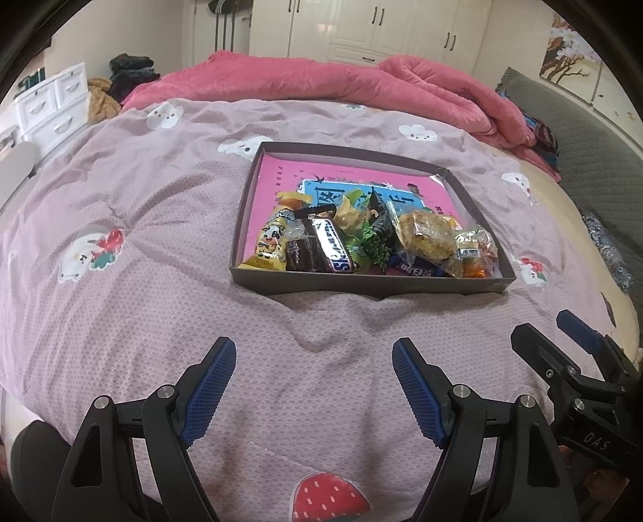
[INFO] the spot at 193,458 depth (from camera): 12.0 cm.
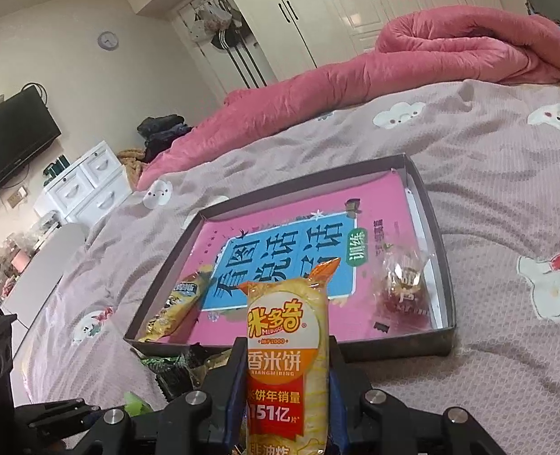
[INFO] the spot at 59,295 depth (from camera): 48.4 cm.
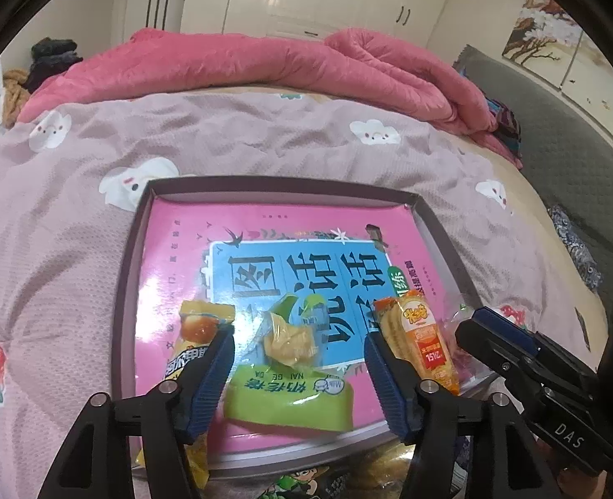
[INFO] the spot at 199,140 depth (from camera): 27.9 cm.
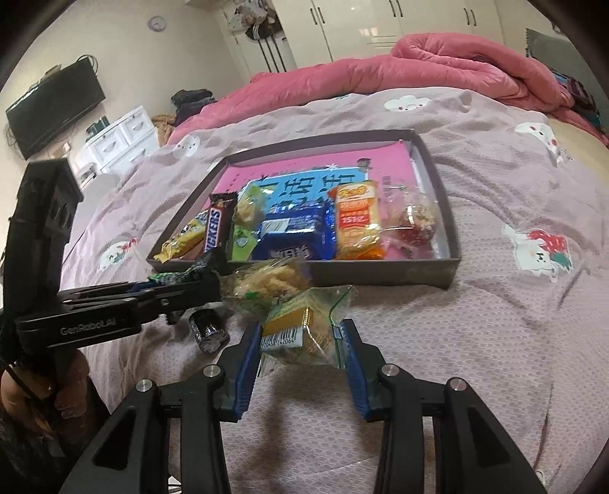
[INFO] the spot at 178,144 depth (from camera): 52.5 cm.
